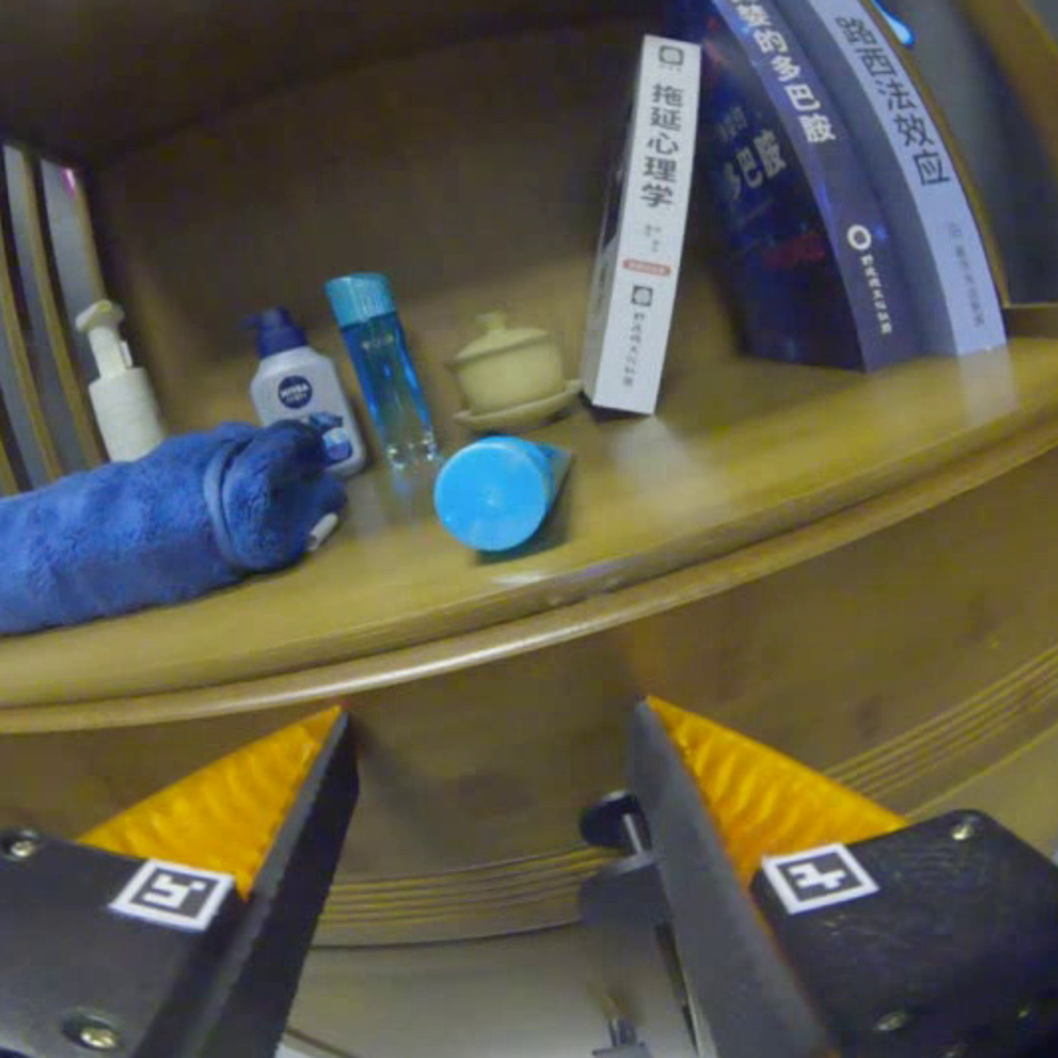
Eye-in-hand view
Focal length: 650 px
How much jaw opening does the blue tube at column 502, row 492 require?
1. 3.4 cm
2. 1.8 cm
1.
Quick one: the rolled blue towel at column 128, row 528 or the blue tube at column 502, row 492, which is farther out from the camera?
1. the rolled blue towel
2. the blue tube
1.
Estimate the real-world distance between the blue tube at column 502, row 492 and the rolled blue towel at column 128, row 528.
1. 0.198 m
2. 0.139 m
2.
